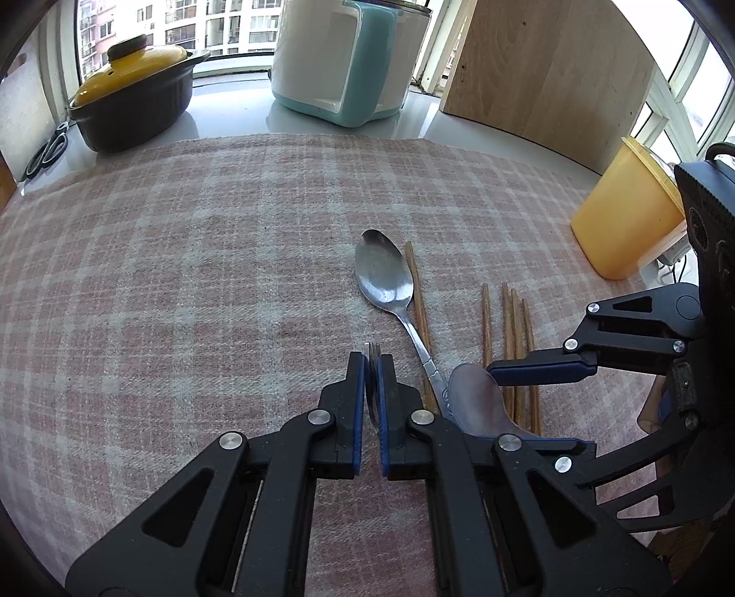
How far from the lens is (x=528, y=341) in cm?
17.0

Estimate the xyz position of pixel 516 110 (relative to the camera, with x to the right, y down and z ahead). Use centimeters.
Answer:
(25.1, -30.5, 36.1)

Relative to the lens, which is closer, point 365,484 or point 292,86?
point 365,484

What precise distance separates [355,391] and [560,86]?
1.890 feet

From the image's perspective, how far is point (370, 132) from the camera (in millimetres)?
266

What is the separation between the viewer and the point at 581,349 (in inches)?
4.30

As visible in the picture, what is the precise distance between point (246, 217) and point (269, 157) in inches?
2.92

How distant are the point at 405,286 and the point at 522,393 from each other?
100mm

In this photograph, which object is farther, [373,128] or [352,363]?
[373,128]

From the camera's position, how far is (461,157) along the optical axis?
0.28m

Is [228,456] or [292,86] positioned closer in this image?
[228,456]

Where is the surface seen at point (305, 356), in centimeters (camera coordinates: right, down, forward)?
(-3.2, 3.3, 13.7)

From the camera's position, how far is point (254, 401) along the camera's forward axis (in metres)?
0.12

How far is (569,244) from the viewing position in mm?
253

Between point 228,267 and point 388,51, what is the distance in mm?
206

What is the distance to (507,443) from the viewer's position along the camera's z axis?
6.4 cm

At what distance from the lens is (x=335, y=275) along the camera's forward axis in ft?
0.54

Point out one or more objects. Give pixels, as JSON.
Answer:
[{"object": "wooden board", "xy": [547, 69]}, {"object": "yellow container", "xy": [620, 216]}]
